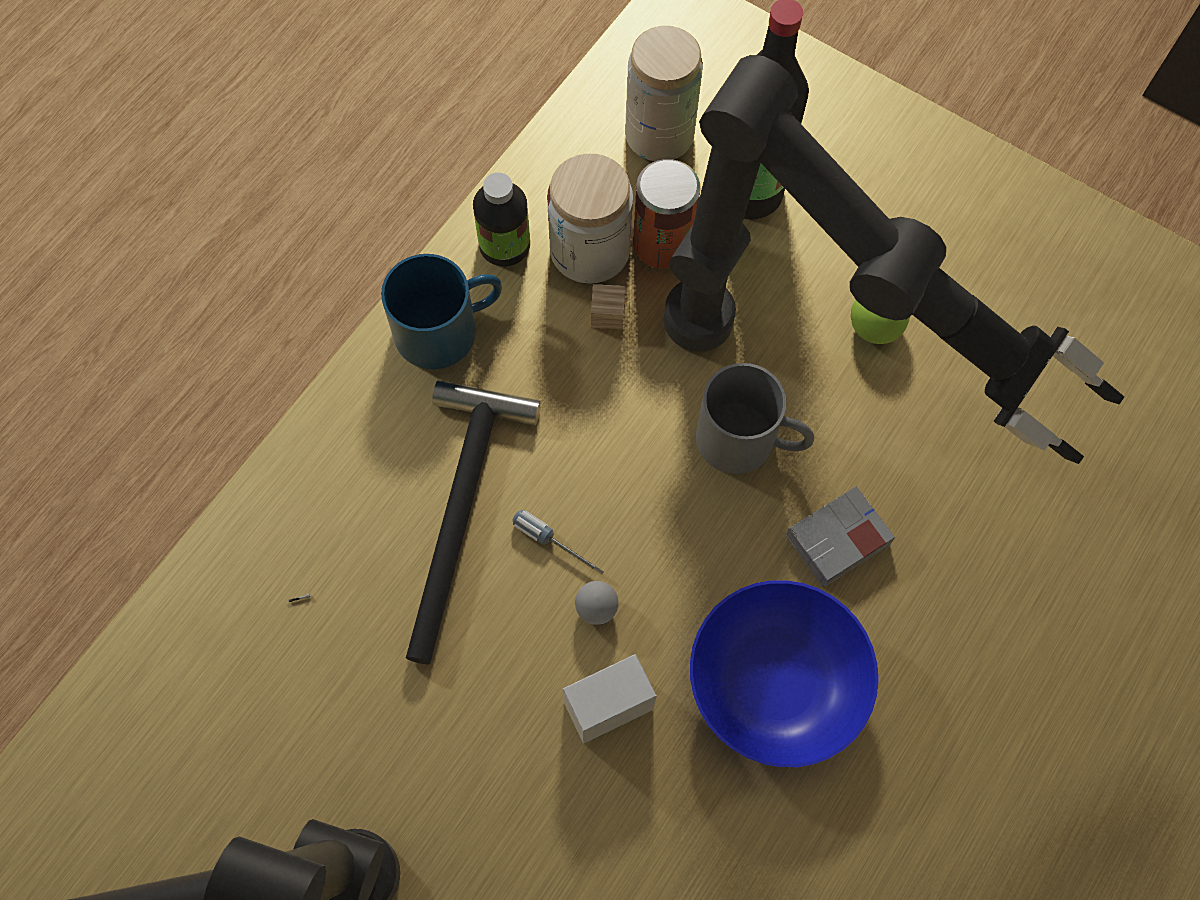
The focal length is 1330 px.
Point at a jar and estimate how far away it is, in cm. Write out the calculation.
Pixel: (663, 93)
Edges: (627, 90), (698, 96)
Apparent size = √((698 - 627)² + (96 - 90)²) = 71 px
Actual size ≈ 7.6 cm
Distance = focal length × actual size / apparent size = 1330 × 7.6 / 71 = 142.4 cm
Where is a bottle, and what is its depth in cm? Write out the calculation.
Pixel: (501, 220)
Edges: (475, 222), (527, 216)
Apparent size = √((527 - 475)² + (222 - 216)²) = 52 px
Actual size ≈ 5.5 cm
Distance = focal length × actual size / apparent size = 1330 × 5.5 / 52 = 140.7 cm
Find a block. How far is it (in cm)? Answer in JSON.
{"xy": [607, 306], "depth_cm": 141.1}
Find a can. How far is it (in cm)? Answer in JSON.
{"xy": [664, 210], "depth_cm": 135.6}
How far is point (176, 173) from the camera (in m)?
2.26
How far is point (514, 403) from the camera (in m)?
1.38
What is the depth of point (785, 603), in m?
1.30
